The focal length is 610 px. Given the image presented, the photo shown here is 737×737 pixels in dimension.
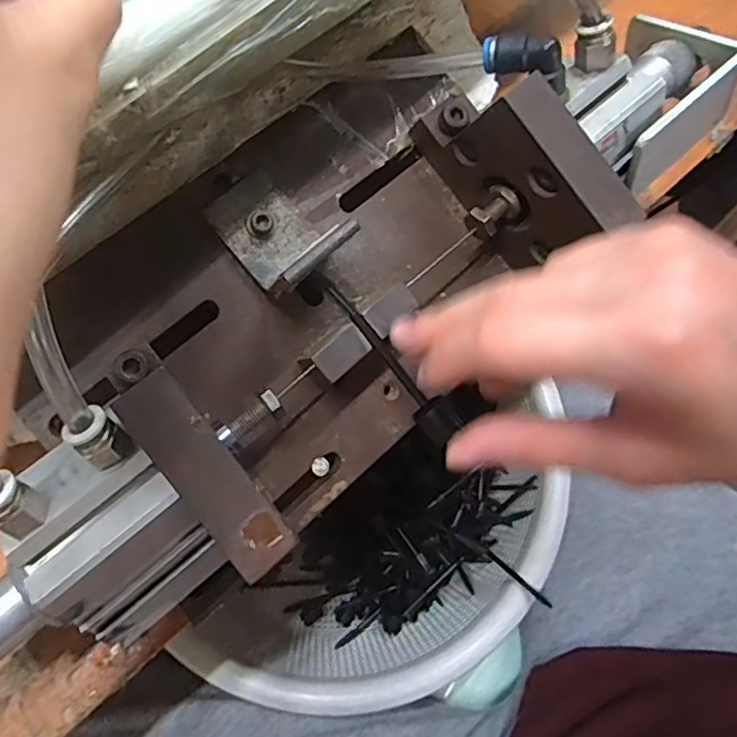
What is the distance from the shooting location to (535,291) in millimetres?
187

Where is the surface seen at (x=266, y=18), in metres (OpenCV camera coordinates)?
(-0.034, -0.115, 0.186)

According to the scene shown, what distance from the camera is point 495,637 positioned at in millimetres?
452

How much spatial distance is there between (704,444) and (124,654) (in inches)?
9.30

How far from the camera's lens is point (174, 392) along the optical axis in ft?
0.60

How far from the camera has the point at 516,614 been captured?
1.496 feet

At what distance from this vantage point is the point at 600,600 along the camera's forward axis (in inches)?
17.17

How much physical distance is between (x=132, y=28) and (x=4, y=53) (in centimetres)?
9.3

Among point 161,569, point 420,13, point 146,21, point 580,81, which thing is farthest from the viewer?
point 420,13

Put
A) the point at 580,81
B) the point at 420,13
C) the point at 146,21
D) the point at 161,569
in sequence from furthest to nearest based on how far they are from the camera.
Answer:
1. the point at 420,13
2. the point at 580,81
3. the point at 161,569
4. the point at 146,21

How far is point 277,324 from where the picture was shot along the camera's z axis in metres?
0.26

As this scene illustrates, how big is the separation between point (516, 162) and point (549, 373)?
107 mm

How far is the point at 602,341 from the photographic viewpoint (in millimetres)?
165

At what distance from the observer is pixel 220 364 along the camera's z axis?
0.25 meters

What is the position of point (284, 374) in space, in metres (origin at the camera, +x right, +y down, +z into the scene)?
(-0.037, 0.001, 0.262)

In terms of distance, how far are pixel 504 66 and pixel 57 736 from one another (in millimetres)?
322

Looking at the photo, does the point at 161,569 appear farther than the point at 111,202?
No

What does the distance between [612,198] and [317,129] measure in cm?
13.7

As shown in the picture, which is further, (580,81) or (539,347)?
(580,81)

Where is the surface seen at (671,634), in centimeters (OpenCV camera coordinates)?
(18.3, 16.0, 40.7)

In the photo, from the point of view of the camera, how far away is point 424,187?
0.29 meters

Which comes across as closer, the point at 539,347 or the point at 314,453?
the point at 539,347

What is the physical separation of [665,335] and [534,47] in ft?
0.43
